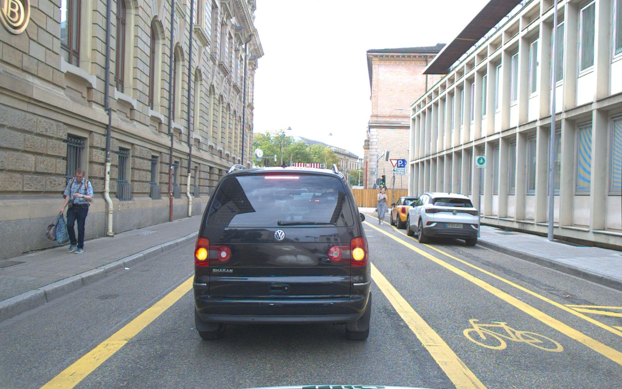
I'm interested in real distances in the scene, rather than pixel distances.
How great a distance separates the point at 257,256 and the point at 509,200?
20679mm

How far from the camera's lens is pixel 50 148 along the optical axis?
1150cm

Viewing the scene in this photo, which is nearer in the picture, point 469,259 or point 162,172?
point 469,259

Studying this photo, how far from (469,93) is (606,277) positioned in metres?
20.4

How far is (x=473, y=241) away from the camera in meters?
16.9

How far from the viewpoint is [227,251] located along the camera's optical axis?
15.3ft

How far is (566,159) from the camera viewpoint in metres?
17.5

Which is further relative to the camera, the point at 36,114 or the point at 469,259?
the point at 469,259

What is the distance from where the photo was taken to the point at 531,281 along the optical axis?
387 inches

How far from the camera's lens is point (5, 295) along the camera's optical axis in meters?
7.03

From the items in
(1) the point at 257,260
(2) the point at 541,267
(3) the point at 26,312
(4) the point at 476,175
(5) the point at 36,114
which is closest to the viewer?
(1) the point at 257,260

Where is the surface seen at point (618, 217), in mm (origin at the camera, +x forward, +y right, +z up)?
(14978, 8650, -701)

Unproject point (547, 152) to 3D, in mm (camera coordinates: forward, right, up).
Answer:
(19474, 8632, 1383)

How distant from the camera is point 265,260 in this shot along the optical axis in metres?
4.68

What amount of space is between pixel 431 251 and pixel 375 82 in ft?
172

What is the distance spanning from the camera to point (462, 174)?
29315mm

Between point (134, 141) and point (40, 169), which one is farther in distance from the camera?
point (134, 141)

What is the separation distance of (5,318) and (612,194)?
15355mm

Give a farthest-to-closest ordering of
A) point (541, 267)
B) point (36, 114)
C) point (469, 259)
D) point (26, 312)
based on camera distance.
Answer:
point (469, 259) → point (541, 267) → point (36, 114) → point (26, 312)

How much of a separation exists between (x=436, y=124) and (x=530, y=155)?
53.0 ft

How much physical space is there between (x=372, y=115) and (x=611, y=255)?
5259 cm

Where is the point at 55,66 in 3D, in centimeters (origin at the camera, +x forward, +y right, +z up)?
(1182, -589, 268)

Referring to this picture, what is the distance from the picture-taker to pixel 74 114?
12673 millimetres
